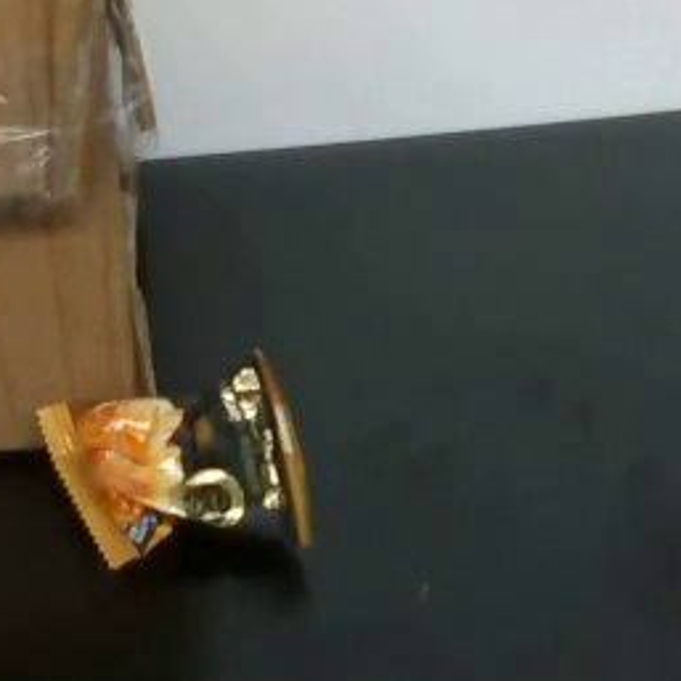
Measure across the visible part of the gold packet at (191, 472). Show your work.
Actual size ≈ 7.1 cm
Opposite edges: (76, 502), (301, 445)
Size in the image = √((301 − 76)² + (502 − 445)²) = 232 px
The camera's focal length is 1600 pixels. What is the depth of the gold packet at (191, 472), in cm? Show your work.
Distance = focal length × actual size ÷ size in the image = 1600 × 7.1 ÷ 232 = 49.0 cm
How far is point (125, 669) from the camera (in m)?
0.436
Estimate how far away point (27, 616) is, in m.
0.453
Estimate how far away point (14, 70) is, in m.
0.403
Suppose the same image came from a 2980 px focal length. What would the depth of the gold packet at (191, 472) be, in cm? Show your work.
Distance = focal length × actual size ÷ size in the image = 2980 × 7.1 ÷ 232 = 91.2 cm
